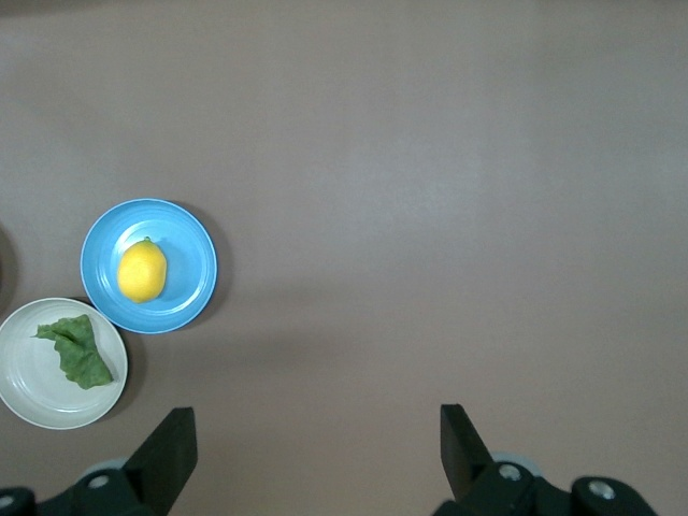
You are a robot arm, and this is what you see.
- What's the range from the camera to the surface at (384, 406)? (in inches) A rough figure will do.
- 26 in.
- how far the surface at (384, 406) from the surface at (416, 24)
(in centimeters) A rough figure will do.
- 58 cm.
